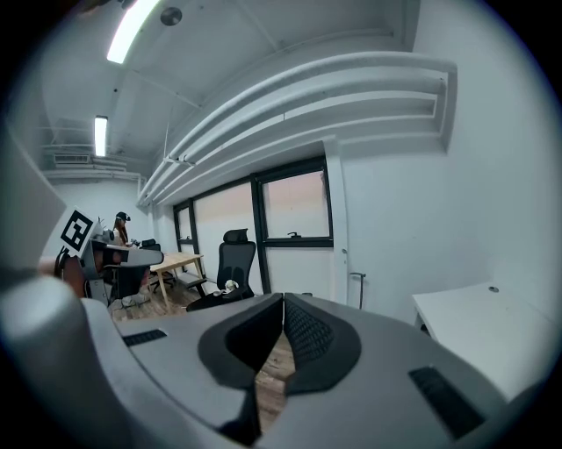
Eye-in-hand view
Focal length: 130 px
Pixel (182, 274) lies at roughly 109 inches from the camera.
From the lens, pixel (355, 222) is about 38 inches away.
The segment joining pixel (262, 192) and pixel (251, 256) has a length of 32 inches.
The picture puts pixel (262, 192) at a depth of 65 inches.
